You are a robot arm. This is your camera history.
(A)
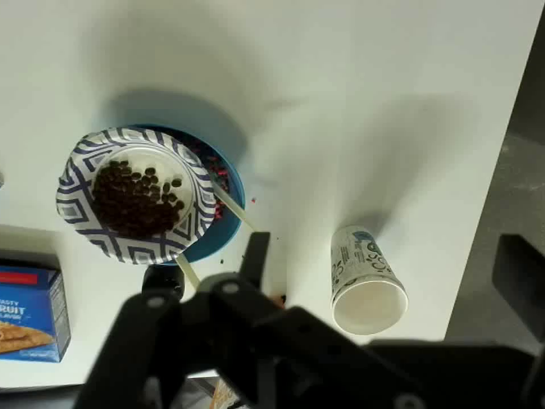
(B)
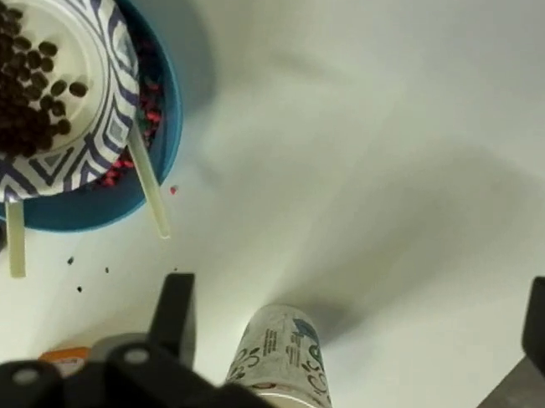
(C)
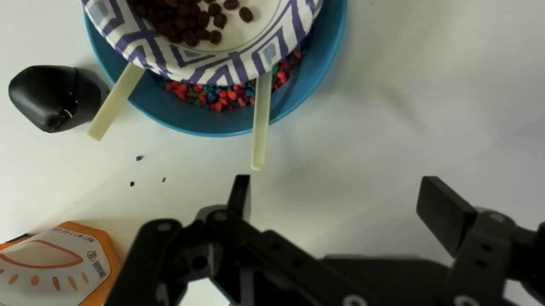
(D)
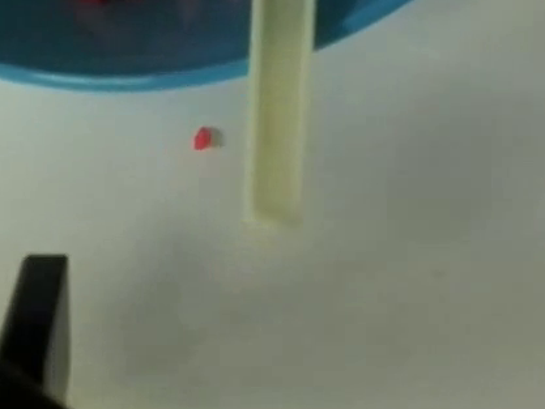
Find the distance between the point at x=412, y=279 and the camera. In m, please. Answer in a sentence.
The point at x=412, y=279 appears at a camera distance of 0.238 m.
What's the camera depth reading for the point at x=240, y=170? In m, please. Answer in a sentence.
The point at x=240, y=170 appears at a camera distance of 0.232 m.
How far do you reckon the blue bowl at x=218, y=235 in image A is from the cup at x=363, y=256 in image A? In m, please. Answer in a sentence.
The straight-line distance between the blue bowl at x=218, y=235 in image A and the cup at x=363, y=256 in image A is 0.176 m.
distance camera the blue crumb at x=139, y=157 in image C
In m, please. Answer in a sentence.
From the lens, the blue crumb at x=139, y=157 in image C is about 0.291 m away.
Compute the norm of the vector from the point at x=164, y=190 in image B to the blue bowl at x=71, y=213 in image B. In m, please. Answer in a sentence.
From the point at x=164, y=190 in image B to the blue bowl at x=71, y=213 in image B it is 0.075 m.
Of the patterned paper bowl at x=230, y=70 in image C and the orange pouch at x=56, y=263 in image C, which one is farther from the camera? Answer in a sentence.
Looking at the orange pouch at x=56, y=263 in image C and the patterned paper bowl at x=230, y=70 in image C, the one further back is the orange pouch.
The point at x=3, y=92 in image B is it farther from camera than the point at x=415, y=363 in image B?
no
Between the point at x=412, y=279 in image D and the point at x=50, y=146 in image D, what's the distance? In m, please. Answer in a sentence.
Between the point at x=412, y=279 in image D and the point at x=50, y=146 in image D, the distance is 0.093 m.
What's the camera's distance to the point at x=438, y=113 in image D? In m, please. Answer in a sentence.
The picture puts the point at x=438, y=113 in image D at a depth of 0.231 m.
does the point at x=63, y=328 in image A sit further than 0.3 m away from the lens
yes
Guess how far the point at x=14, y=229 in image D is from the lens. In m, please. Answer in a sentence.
Along the camera's viewing axis, the point at x=14, y=229 in image D is 0.233 m out.
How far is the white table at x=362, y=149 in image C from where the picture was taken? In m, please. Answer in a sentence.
The range from the camera to the white table at x=362, y=149 in image C is 0.277 m.
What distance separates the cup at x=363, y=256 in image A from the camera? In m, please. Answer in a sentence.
Seen from the camera, the cup at x=363, y=256 in image A lies at a depth of 0.500 m.
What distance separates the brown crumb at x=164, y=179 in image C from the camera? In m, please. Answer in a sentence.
The range from the camera to the brown crumb at x=164, y=179 in image C is 0.294 m.
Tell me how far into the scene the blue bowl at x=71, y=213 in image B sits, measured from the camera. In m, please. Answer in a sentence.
As far as I can tell, the blue bowl at x=71, y=213 in image B is 0.413 m from the camera.
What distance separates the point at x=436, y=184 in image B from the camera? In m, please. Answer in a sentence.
Measured from the camera, the point at x=436, y=184 in image B is 0.450 m away.
